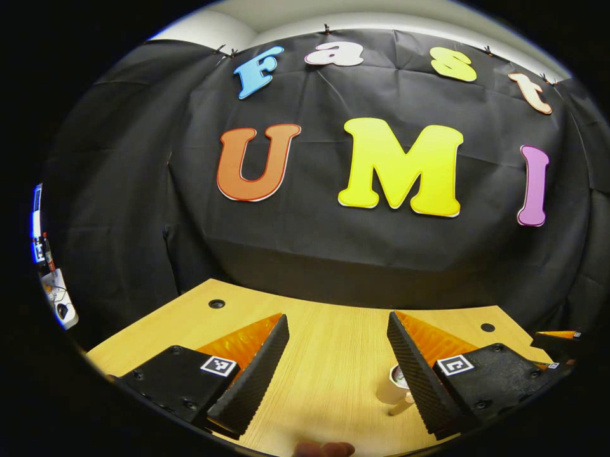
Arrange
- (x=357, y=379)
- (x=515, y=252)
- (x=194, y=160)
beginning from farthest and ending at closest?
(x=194, y=160)
(x=515, y=252)
(x=357, y=379)

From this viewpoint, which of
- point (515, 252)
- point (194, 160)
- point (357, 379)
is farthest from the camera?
point (194, 160)

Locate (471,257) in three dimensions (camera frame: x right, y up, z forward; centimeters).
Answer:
(51.1, -10.2, 47.0)

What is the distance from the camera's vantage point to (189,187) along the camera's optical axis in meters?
0.657

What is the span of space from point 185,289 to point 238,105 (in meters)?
0.831

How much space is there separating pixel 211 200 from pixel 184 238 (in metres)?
0.204

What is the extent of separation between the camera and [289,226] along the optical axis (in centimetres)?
58.9

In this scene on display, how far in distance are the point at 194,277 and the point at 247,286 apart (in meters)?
0.241

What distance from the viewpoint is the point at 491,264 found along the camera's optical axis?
0.450 metres

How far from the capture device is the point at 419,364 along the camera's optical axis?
2.44 inches

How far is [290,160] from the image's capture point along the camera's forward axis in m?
0.572

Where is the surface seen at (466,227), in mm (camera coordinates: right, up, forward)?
(479, 7, 472)

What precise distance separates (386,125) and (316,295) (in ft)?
2.050

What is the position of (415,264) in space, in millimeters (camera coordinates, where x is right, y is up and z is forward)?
(318, -119, 517)

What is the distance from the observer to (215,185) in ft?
2.096

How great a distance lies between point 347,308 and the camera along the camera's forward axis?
578mm

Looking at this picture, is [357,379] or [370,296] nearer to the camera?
[357,379]

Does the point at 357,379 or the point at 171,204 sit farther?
the point at 171,204

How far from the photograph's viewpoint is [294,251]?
0.593 m

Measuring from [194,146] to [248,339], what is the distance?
0.801m

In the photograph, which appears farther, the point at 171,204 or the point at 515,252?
the point at 171,204

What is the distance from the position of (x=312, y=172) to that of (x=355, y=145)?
151mm

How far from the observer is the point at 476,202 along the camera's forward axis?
45.1 cm
